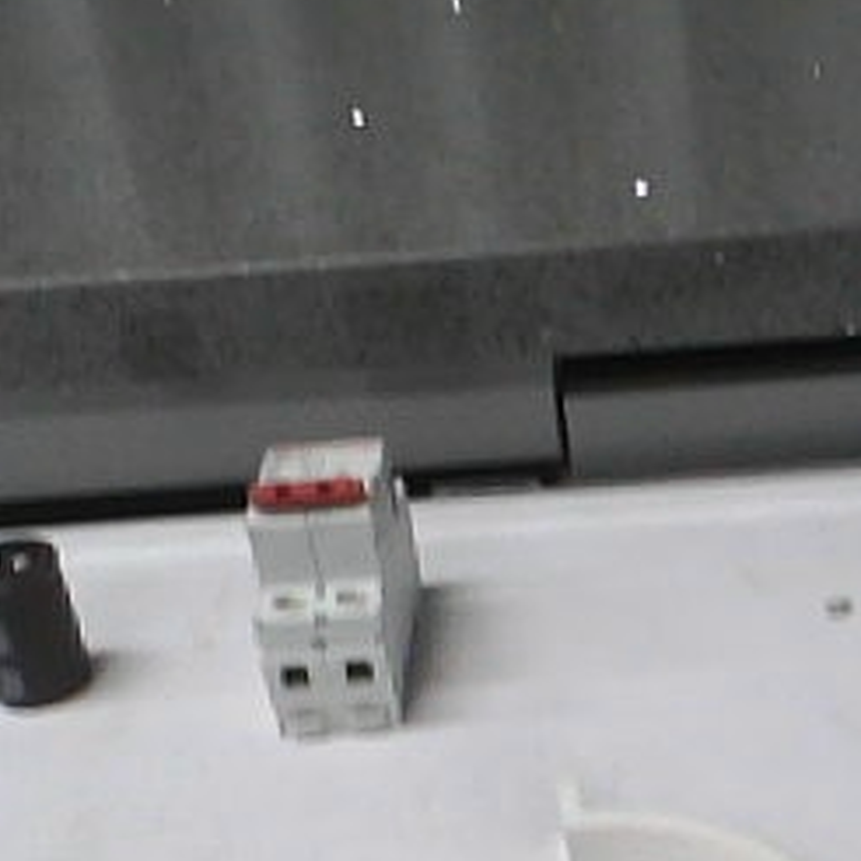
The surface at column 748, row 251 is 84 millimeters above the work surface.
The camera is 296 millimeters above the work surface.
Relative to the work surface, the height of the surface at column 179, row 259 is 92 millimeters.
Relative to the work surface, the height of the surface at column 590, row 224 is 91 millimeters.
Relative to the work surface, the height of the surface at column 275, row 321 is 73 millimeters.
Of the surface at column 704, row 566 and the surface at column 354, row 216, the surface at column 704, row 566 is lower.
